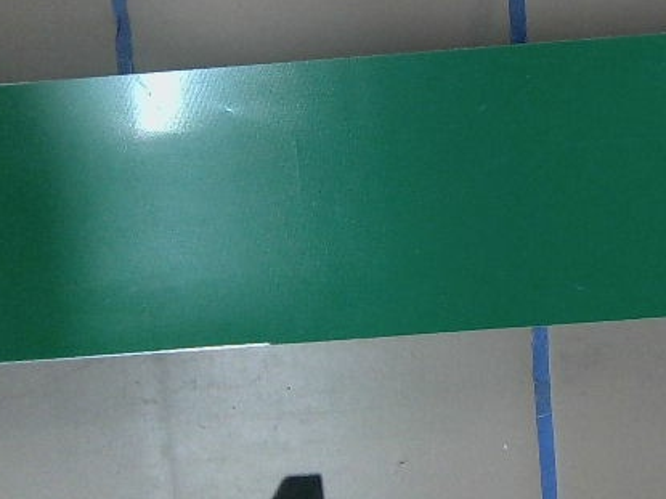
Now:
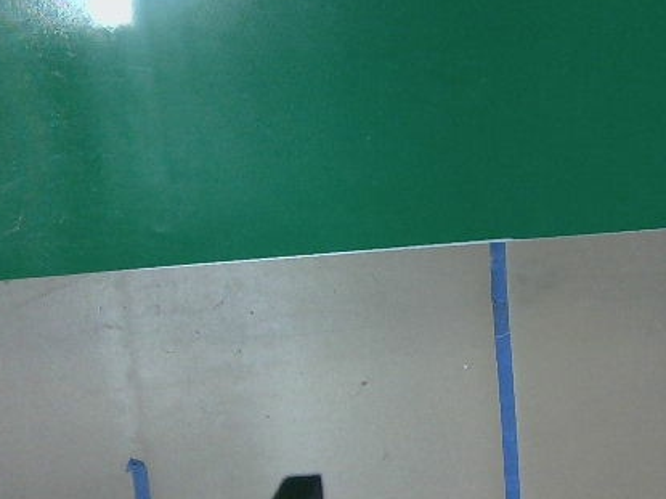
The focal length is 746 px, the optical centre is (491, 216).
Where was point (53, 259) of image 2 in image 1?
[91, 340]
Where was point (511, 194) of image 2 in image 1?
[552, 279]
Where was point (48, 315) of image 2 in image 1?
[86, 388]
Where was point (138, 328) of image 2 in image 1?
[174, 403]
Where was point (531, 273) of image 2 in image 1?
[573, 352]
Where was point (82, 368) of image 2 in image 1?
[118, 442]
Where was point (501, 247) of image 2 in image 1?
[542, 327]
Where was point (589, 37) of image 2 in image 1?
[634, 119]
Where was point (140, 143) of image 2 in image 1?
[179, 225]
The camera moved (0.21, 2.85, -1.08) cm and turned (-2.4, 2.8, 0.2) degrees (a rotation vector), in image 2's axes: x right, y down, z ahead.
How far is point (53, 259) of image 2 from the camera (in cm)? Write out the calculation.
Match in image 1: (91, 340)
Lens distortion: small
Corrected for the turn = (91, 340) rotated by (2.4, -2.8, -0.2) degrees = (46, 313)
Disparity in y = 313 - 259 = 54 px
Pixels from centre = 313 - 216 = 97 px
Depth = (focal length * move down - pixels from centre * move ahead) / disparity = (746 * 2.85 - 97 * (-1.08)) / 54 = (2126.1 - (-104.76)) / 54 = 2230.86 / 54 = 41.3 cm
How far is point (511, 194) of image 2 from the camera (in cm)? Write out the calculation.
Match in image 1: (552, 279)
Lens distortion: small
Corrected for the turn = (552, 279) rotated by (2.4, -2.8, -0.2) degrees = (515, 247)
Disparity in y = 247 - 194 = 53 px
Pixels from centre = 247 - 216 = 31 px
Depth = (focal length * move down - pixels from centre * move ahead) / disparity = (746 * 2.85 - 31 * (-1.08)) / 53 = (2126.1 - (-33.48)) / 53 = 2159.58 / 53 = 40.7 cm
